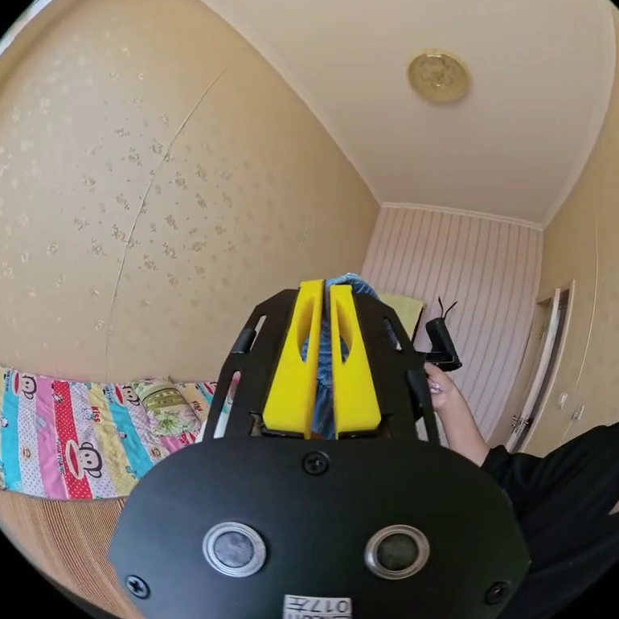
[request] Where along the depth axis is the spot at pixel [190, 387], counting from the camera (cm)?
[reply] roughly 169.5 cm
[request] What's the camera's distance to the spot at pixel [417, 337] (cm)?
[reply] roughly 273.6 cm
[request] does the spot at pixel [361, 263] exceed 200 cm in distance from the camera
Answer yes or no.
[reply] yes
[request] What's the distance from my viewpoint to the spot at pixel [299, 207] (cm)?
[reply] roughly 214.4 cm
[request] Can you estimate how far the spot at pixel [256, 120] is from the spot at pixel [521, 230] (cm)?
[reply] roughly 355.5 cm
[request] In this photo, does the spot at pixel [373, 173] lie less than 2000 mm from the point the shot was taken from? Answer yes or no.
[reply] no
